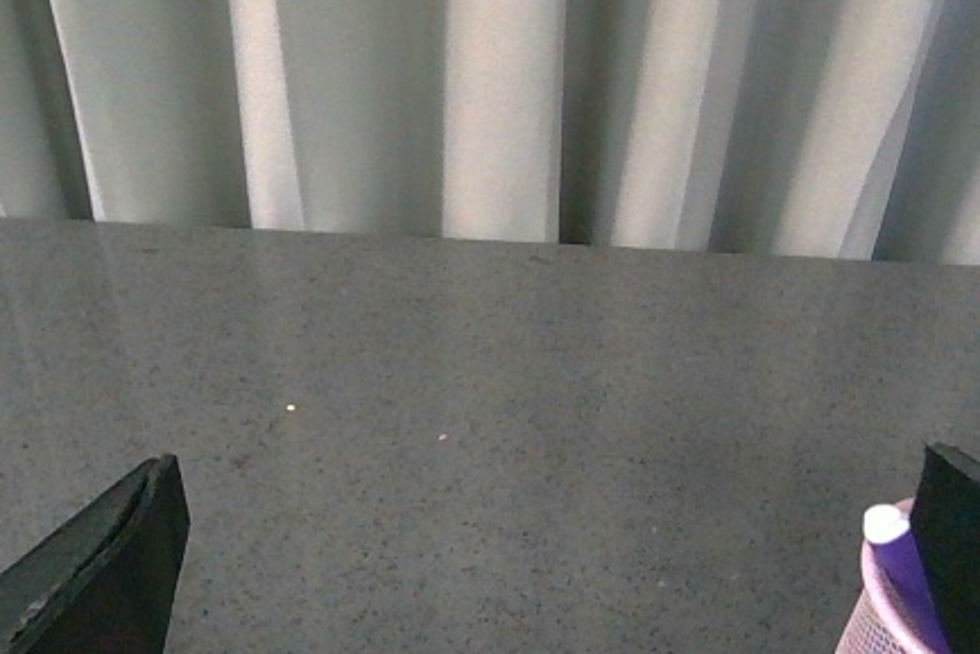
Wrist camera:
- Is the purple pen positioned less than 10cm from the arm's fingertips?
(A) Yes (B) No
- B
